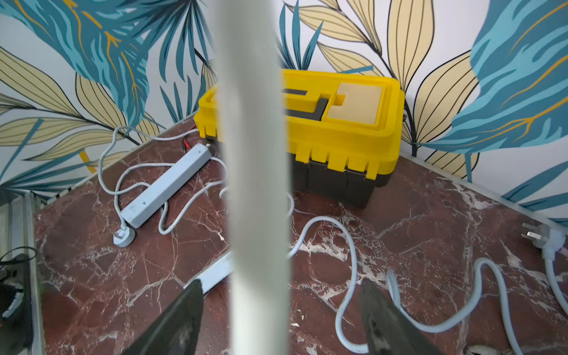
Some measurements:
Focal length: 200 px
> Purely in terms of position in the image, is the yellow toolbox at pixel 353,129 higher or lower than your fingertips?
higher
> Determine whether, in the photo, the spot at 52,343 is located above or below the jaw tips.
below
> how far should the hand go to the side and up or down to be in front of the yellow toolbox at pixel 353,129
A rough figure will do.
right: 10 cm; up: 2 cm
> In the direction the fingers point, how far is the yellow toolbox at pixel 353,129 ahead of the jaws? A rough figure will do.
21 cm
